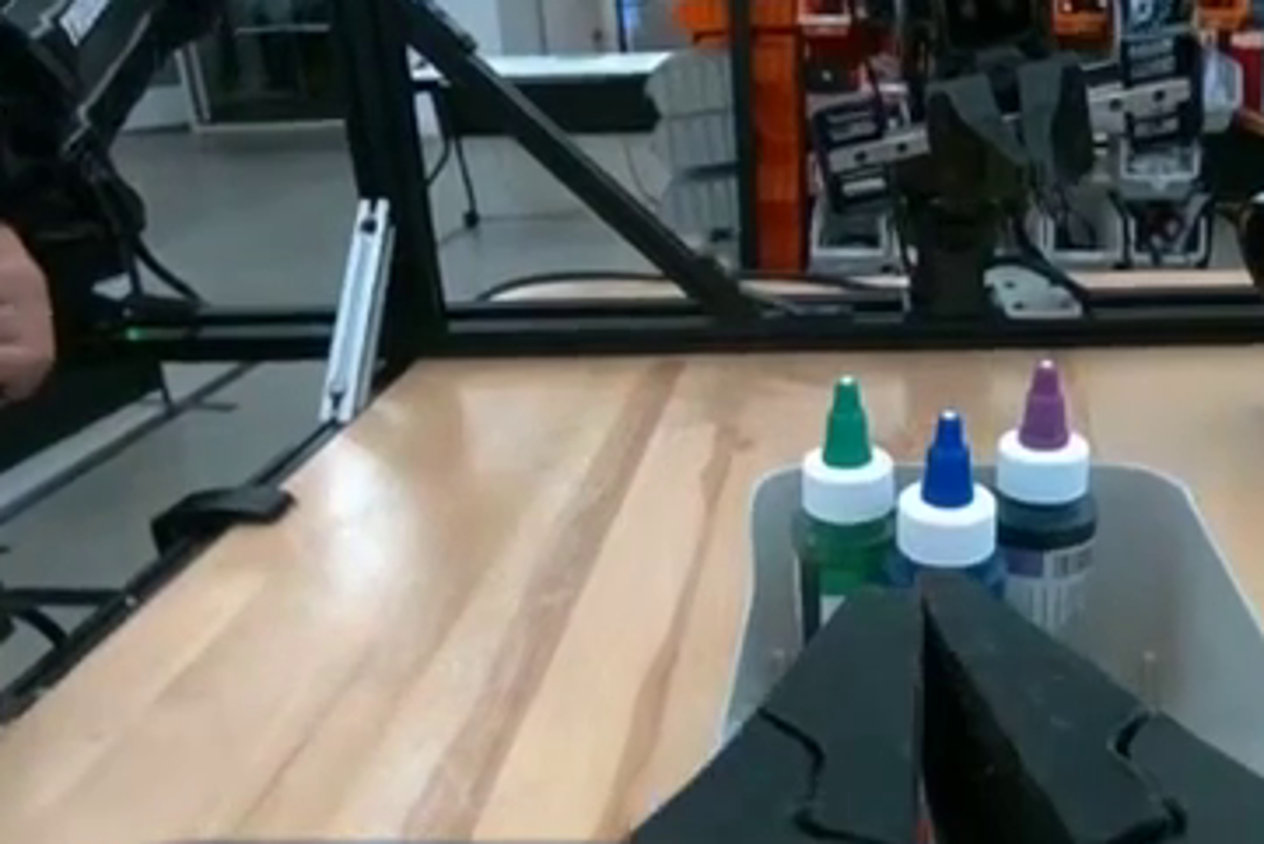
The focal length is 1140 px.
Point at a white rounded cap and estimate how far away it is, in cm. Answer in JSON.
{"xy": [1045, 478], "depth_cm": 33.6}
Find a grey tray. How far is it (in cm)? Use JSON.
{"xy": [1167, 628], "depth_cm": 35.5}
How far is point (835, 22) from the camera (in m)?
2.346
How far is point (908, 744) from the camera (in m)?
0.071
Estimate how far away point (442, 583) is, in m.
0.480
